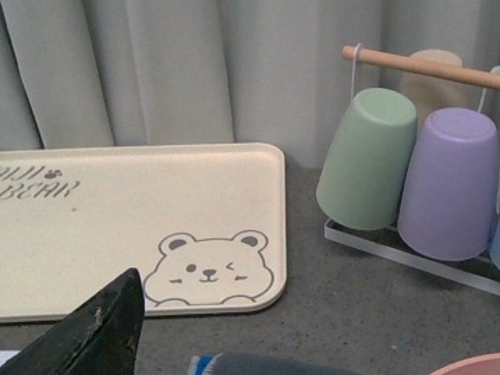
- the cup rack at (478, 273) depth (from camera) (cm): 48
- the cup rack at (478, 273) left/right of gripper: right
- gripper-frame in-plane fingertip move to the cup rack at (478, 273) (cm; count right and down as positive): 13, 26
